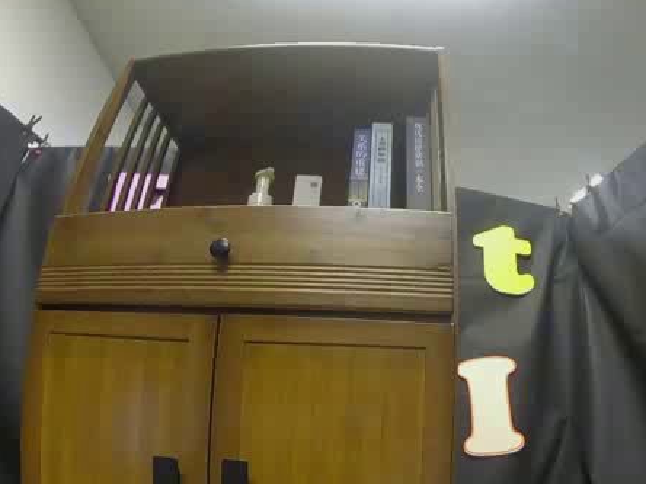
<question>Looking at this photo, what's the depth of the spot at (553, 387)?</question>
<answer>From the viewpoint of this photo, the spot at (553, 387) is 1.23 m away.</answer>
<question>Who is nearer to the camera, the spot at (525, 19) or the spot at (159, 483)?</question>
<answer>In the depth comparison of the spot at (525, 19) and the spot at (159, 483), the closer one is the spot at (159, 483).</answer>
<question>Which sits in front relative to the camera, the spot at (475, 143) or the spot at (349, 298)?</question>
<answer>Between the spot at (475, 143) and the spot at (349, 298), the one more in the foreground is the spot at (349, 298).</answer>
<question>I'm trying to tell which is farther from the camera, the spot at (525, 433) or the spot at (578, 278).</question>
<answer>Depth comparison of the spot at (525, 433) and the spot at (578, 278): the farther is the spot at (578, 278).</answer>
